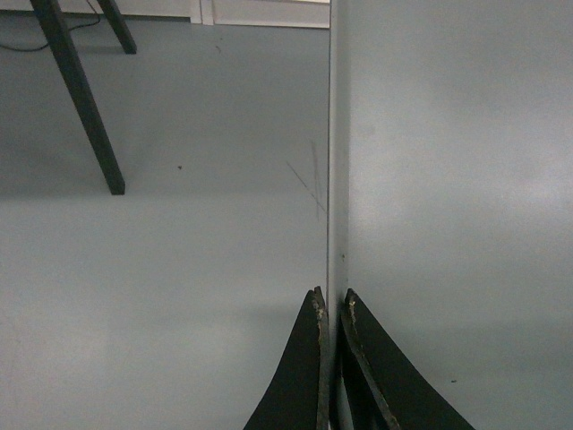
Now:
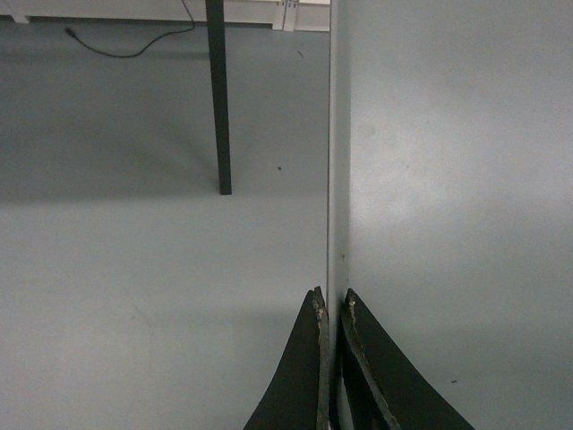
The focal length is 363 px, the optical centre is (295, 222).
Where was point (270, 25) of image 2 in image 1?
[188, 19]
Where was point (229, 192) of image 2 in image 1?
[122, 192]
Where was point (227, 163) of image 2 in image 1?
[111, 162]
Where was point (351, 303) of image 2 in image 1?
on the gripper
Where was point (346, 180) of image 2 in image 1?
moved
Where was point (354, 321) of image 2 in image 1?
on the gripper
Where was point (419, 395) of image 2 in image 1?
on the gripper
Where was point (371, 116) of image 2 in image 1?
moved
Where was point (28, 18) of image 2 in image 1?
out of view
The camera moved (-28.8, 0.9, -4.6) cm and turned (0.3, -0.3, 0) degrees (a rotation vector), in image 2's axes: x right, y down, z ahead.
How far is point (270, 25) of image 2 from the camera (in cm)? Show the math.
Match in image 1: (188, 19)
Lens distortion: small
Without the rotation = (188, 19) rotated by (-0.3, 0.3, 0) degrees = (190, 22)
Disparity in x = 190 - 270 = -80 px
Pixels from centre = 190 - 295 = -105 px
Depth = (focal length * move right - pixels from centre * move ahead) / disparity = (363 * (-28.8) - (-105) * (-4.6)) / (-80) = (-10454.4 - 483) / (-80) = -10937.4 / (-80) = 136.7 cm
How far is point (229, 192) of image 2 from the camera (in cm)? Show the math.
Match in image 1: (122, 192)
Lens distortion: small
Without the rotation = (122, 192) rotated by (-0.3, 0.3, 0) degrees = (124, 194)
Disparity in x = 124 - 229 = -105 px
Pixels from centre = 124 - 295 = -171 px
Depth = (focal length * move right - pixels from centre * move ahead) / disparity = (363 * (-28.8) - (-171) * (-4.6)) / (-105) = (-10454.4 - 786.6) / (-105) = -11241 / (-105) = 107.1 cm
